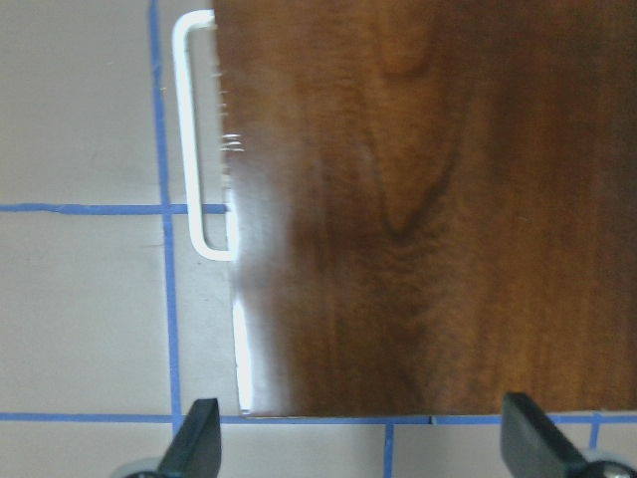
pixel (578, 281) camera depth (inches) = 11.1
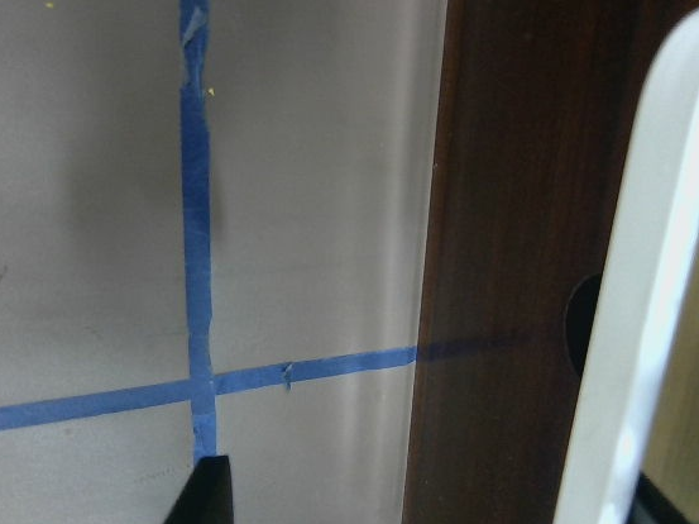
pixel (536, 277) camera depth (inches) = 7.7
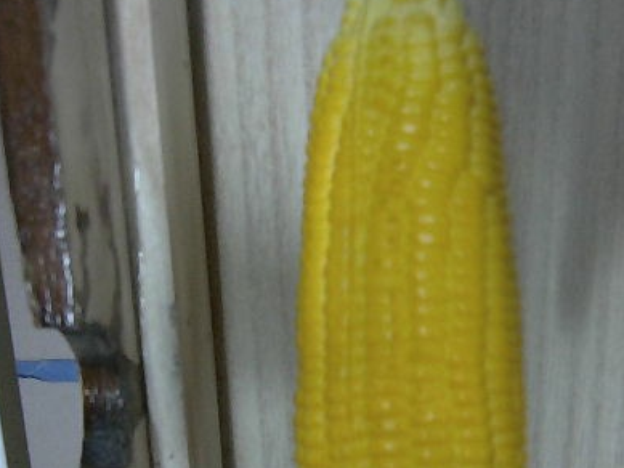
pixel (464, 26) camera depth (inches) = 6.5
